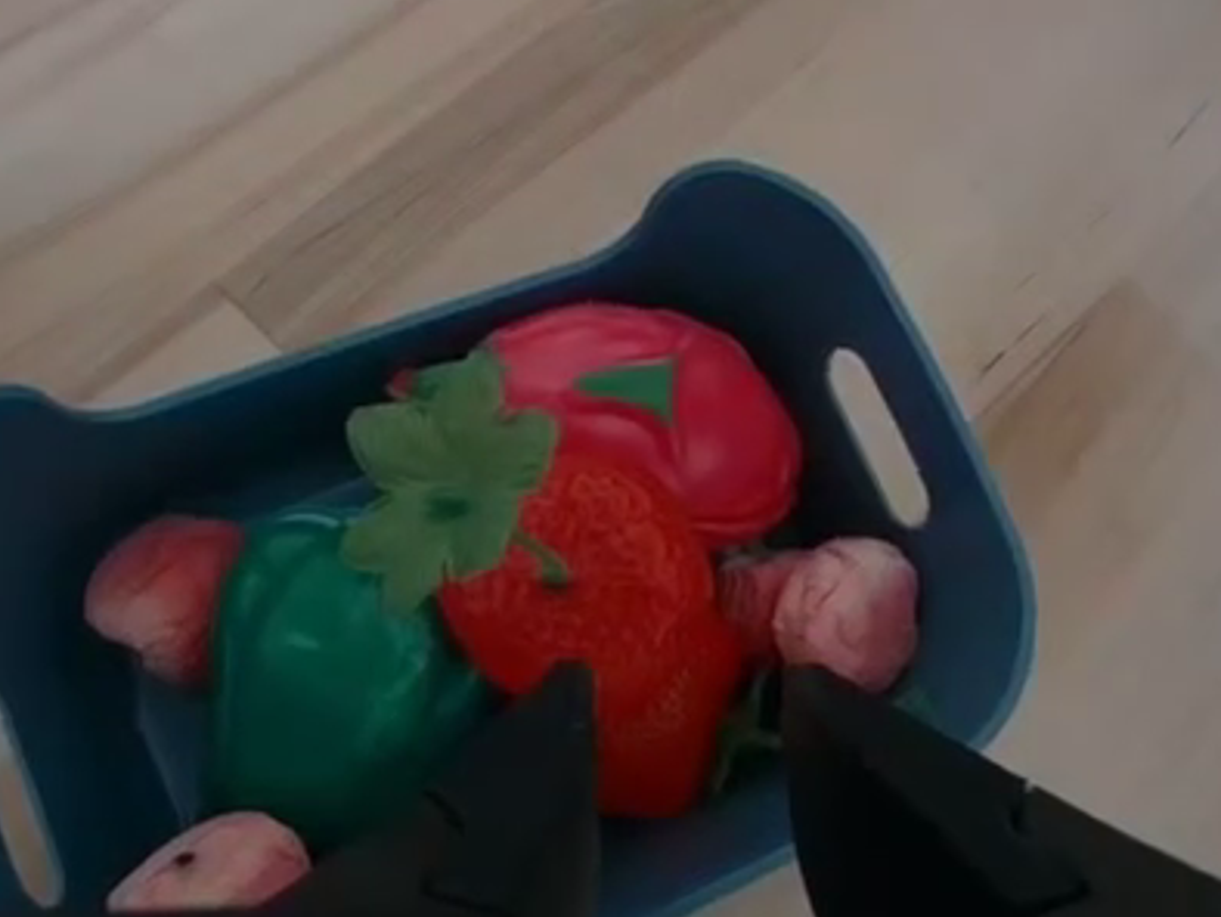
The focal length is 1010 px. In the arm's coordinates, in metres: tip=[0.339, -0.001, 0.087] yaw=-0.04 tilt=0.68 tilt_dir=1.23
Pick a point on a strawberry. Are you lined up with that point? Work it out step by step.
Strawberry: pixel (593, 611)
Where the gripper would land if lowered straight down: (543, 773)
Error right in the image ≈ -0.003 m
Error up in the image ≈ 0.020 m
Image right, in the arm's axes = (cos(yaw), sin(yaw)) = (cos(-0.04), sin(-0.04)) = (0.999, -0.040)
Image up, in the arm's axes = (-sin(yaw), cos(yaw)) = (0.040, 0.999)
Move = error right * image right + error up * image up = -0.003 * (0.999, -0.040) + 0.020 * (0.040, 0.999) = (-0.002, 0.020) m
New position = tip + move = (0.339, -0.001) + (-0.002, 0.020) = (0.337, 0.019) m
Length of the move = sqrt((-0.002)^2 + 0.020^2) = 0.02010 m
Lined up (within 0.02 m)? 0.02010 >= 0.02, so no
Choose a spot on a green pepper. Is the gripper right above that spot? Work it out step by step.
Green pepper: pixel (330, 673)
Where the gripper would land if lowered straight down: (543, 773)
Error right in the image ≈ -0.040 m
Error up in the image ≈ 0.011 m
Image right, in the arm's axes = (cos(yaw), sin(yaw)) = (cos(-0.04), sin(-0.04)) = (0.999, -0.040)
Image up, in the arm's axes = (-sin(yaw), cos(yaw)) = (0.040, 0.999)
Move = error right * image right + error up * image up = -0.040 * (0.999, -0.040) + 0.011 * (0.040, 0.999) = (-0.040, 0.013) m
New position = tip + move = (0.339, -0.001) + (-0.040, 0.013) = (0.299, 0.012) m
Length of the move = sqrt((-0.040)^2 + 0.013^2) = 0.042 m
Lined up (within 0.02 m)? 0.042 >= 0.02, so no
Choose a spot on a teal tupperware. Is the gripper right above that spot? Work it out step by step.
Teal tupperware: pixel (952, 531)
Where the gripper would land if lowered straight down: (543, 773)
Error right in the image ≈ 0.058 m
Error up in the image ≈ 0.036 m
Image right, in the arm's axes = (cos(yaw), sin(yaw)) = (cos(-0.04), sin(-0.04)) = (0.999, -0.040)
Image up, in the arm's axes = (-sin(yaw), cos(yaw)) = (0.040, 0.999)
Move = error right * image right + error up * image up = 0.058 * (0.999, -0.040) + 0.036 * (0.040, 0.999) = (0.059, 0.034) m
New position = tip + move = (0.339, -0.001) + (0.059, 0.034) = (0.398, 0.033) m
Length of the move = sqrt(0.059^2 + 0.034^2) = 0.068 m
Lined up (within 0.02 m)? 0.068 >= 0.02, so no
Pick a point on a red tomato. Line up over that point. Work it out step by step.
Red tomato: pixel (652, 407)
Where the gripper would land if lowered straight down: (543, 773)
Error right in the image ≈ 0.007 m
Error up in the image ≈ 0.054 m
Image right, in the arm's axes = (cos(yaw), sin(yaw)) = (cos(-0.04), sin(-0.04)) = (0.999, -0.040)
Image up, in the arm's axes = (-sin(yaw), cos(yaw)) = (0.040, 0.999)
Move = error right * image right + error up * image up = 0.007 * (0.999, -0.040) + 0.054 * (0.040, 0.999) = (0.009, 0.054) m
New position = tip + move = (0.339, -0.001) + (0.009, 0.054) = (0.348, 0.053) m
Length of the move = sqrt(0.009^2 + 0.054^2) = 0.055 m
Lined up before moving (within 0.02 m)? 0.055 >= 0.02, so no
